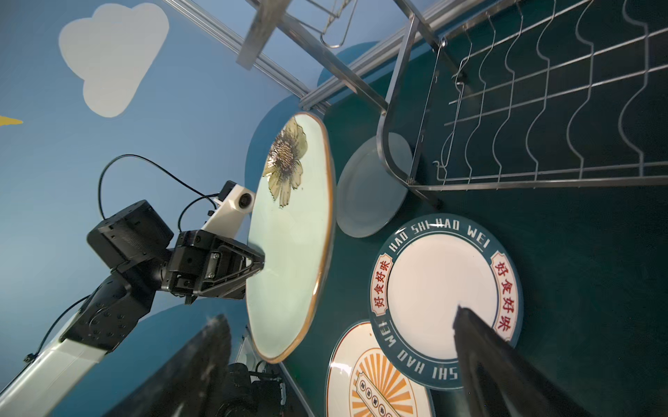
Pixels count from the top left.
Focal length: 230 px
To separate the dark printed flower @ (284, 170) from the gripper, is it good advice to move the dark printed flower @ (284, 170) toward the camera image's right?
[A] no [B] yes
[A] no
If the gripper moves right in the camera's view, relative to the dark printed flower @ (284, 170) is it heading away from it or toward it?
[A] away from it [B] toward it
[A] away from it
